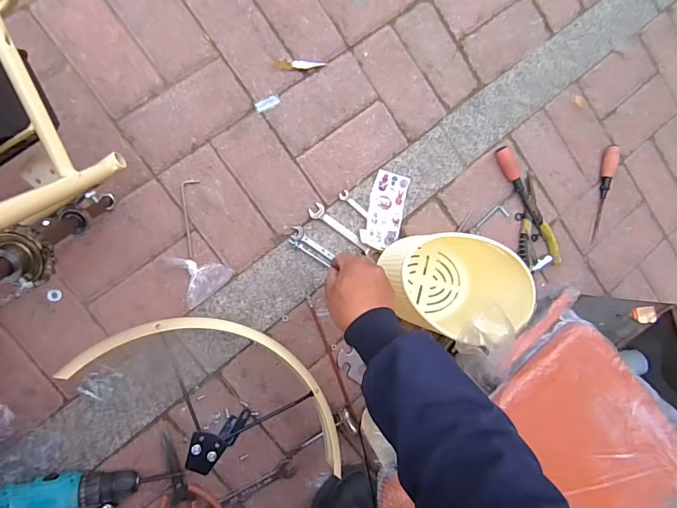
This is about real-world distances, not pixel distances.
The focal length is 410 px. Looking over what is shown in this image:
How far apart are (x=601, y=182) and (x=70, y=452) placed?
1083 mm

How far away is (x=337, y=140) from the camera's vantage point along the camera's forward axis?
0.718 meters

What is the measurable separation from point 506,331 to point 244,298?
389 millimetres

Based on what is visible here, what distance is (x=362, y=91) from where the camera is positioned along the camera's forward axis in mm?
729

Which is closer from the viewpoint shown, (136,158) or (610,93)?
(136,158)

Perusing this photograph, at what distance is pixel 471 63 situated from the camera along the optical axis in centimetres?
80.5

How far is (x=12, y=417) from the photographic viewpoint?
529 mm

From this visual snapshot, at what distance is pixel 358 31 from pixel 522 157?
1.333 feet

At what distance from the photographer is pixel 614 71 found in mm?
906

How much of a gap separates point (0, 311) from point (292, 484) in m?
0.522

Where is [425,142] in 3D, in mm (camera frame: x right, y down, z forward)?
(157, -206, 778)

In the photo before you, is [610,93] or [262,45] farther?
[610,93]

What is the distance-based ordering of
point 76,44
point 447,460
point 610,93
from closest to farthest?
1. point 447,460
2. point 76,44
3. point 610,93

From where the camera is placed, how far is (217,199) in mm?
645

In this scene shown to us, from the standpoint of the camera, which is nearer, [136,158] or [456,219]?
[136,158]

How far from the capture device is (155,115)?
0.613 meters

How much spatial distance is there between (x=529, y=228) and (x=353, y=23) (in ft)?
1.658

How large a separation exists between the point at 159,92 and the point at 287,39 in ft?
0.743

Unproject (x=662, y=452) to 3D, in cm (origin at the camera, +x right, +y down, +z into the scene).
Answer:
(46.2, 28.4, 63.6)

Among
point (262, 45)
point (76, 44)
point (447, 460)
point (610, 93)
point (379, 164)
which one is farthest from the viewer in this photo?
point (610, 93)

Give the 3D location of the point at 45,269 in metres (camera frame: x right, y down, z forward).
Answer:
(-0.294, 0.016, 0.390)

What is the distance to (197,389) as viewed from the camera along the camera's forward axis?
0.638 meters

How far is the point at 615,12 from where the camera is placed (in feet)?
2.951
